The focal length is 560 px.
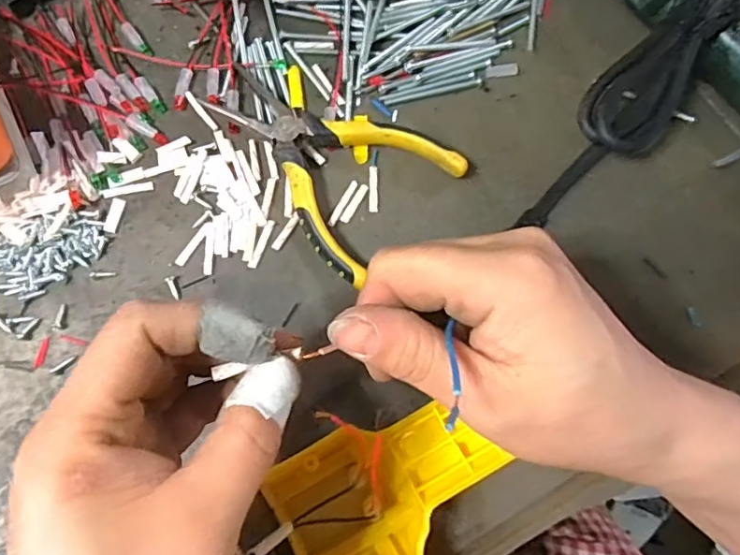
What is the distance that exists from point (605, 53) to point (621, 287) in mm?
155

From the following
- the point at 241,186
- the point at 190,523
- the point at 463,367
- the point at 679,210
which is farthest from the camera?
the point at 679,210

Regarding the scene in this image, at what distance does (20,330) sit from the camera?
0.282m

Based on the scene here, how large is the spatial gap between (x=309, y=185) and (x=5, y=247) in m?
0.170

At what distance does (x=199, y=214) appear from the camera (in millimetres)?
309

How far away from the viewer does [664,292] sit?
1.093ft

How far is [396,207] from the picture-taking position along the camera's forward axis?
326 millimetres

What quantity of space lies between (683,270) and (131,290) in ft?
1.007

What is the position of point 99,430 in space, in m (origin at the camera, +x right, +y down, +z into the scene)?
(-0.072, 0.040, 0.145)

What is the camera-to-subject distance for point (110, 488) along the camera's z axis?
0.142 m

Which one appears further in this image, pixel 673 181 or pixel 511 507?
pixel 673 181

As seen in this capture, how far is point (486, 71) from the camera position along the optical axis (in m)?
0.351

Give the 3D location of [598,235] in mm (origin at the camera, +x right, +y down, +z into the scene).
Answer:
(129, -26, 337)

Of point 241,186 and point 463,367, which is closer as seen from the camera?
point 463,367

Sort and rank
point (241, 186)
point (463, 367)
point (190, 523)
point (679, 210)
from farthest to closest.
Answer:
point (679, 210) > point (241, 186) > point (463, 367) > point (190, 523)

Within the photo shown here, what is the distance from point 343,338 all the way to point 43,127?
25.3 centimetres

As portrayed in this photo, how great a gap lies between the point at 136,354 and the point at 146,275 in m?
0.163

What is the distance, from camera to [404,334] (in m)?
0.173

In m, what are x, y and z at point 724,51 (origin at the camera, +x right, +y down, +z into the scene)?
(0.204, -0.132, 0.339)

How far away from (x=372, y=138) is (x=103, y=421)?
0.718 ft

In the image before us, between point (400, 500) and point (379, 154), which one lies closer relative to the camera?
point (400, 500)

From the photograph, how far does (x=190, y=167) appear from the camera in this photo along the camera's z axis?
0.313 meters

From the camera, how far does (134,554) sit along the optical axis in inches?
5.46
